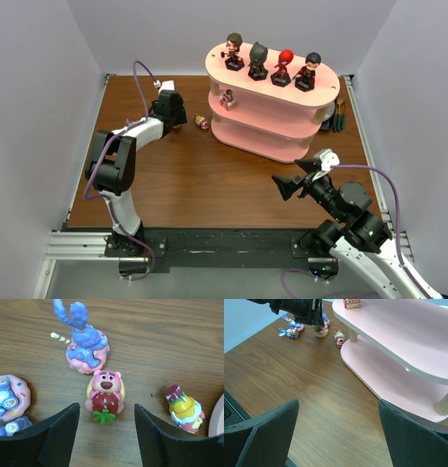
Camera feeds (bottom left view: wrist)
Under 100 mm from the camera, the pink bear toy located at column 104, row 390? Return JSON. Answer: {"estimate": false}
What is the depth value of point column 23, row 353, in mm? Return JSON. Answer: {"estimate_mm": 200}
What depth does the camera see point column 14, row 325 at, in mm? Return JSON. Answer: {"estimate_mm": 201}
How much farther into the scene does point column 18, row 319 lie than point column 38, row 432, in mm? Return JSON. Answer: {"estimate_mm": 131}
